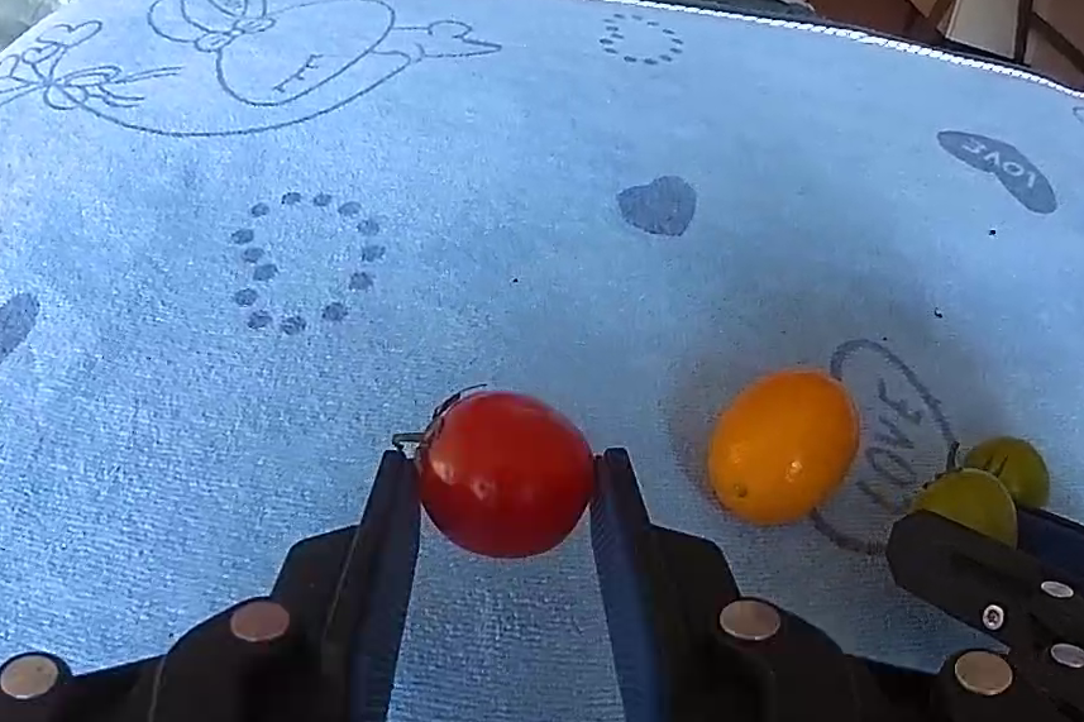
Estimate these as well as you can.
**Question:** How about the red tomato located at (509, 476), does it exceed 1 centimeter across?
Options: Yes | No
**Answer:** Yes

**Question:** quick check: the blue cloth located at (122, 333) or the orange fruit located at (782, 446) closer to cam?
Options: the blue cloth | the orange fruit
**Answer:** the orange fruit

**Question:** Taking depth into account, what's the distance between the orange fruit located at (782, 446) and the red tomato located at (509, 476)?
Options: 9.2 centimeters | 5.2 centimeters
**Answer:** 9.2 centimeters

